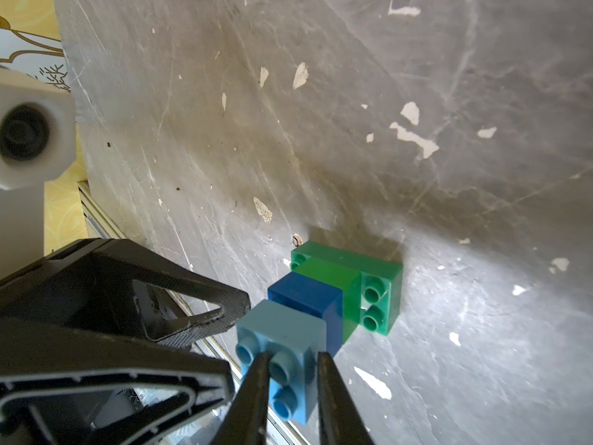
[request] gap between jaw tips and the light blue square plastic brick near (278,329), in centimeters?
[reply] 1.5
